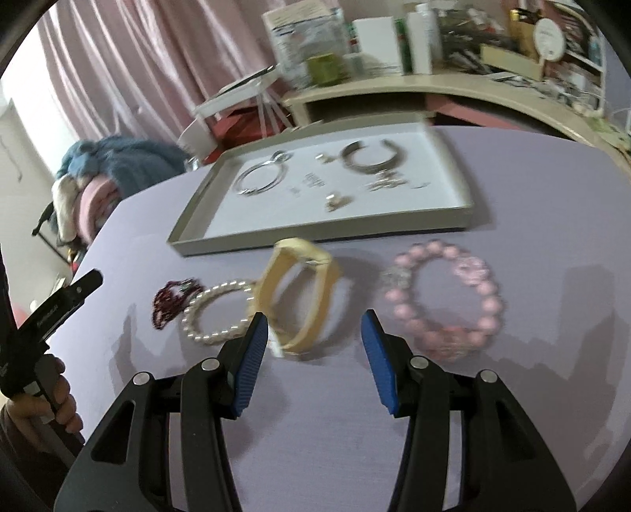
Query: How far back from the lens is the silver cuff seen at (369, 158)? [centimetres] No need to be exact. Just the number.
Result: 26
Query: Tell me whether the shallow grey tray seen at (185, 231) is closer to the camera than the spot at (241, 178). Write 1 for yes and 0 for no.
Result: 1
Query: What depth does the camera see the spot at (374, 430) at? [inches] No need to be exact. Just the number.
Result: 4
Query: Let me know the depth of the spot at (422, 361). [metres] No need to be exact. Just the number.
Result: 0.08
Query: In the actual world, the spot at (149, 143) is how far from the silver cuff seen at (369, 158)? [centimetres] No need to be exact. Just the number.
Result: 118
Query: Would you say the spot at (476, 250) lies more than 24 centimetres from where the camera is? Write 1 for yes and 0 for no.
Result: 0
